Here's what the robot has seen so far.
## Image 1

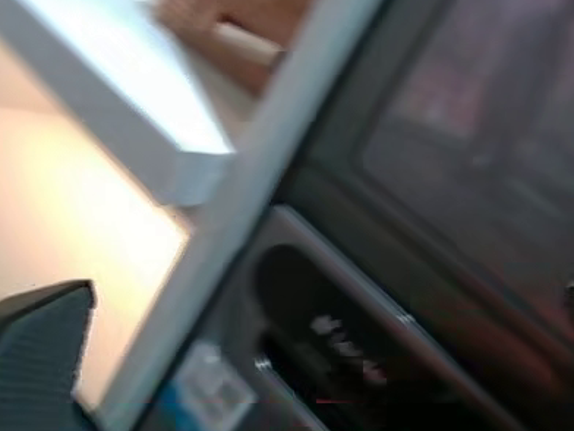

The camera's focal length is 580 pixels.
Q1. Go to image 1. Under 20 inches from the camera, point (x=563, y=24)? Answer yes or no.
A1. Yes

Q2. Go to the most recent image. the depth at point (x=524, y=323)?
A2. Roughly 10.2 inches

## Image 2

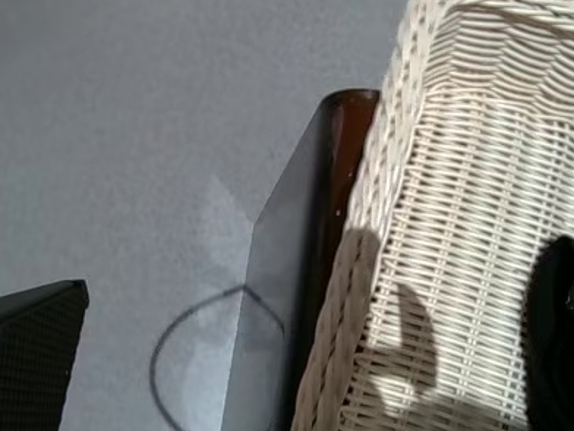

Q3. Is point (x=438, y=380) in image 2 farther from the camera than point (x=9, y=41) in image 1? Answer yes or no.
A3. No

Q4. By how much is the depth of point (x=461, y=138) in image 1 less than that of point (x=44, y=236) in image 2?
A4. 14.8 inches

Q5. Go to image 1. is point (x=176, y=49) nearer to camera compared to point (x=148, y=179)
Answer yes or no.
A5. No

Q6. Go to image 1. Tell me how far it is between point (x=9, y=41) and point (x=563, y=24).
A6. Roughly 12.9 inches

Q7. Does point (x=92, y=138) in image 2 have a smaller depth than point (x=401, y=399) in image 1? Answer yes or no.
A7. No

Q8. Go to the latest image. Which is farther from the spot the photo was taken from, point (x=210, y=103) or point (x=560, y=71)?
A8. Point (x=210, y=103)

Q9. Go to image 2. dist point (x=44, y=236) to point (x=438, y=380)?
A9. Roughly 20.2 inches

